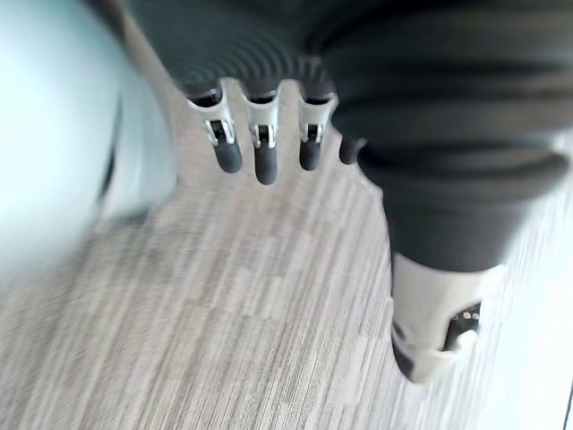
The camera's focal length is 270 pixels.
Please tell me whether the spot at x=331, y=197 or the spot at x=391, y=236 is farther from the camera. The spot at x=331, y=197
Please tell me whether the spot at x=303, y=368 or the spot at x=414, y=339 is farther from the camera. The spot at x=303, y=368
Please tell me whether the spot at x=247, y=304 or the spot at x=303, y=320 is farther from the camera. The spot at x=303, y=320
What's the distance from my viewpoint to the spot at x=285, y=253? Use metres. 0.682 meters
